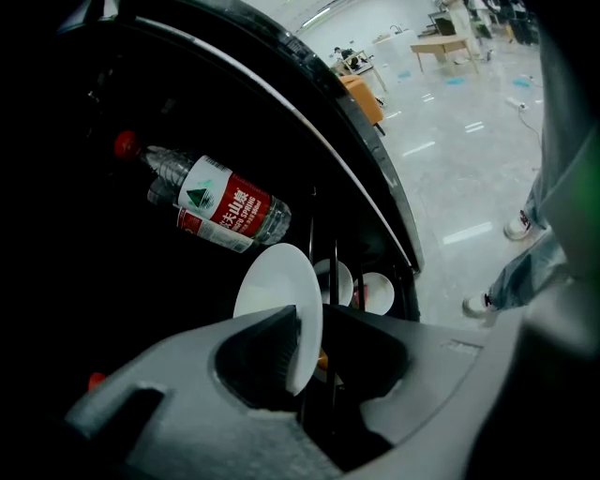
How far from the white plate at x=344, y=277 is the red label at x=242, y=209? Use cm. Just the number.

28.6

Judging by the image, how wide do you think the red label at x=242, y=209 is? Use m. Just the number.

0.047

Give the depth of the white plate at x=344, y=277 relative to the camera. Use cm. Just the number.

33.3

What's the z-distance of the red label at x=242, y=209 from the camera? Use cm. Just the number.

13.8

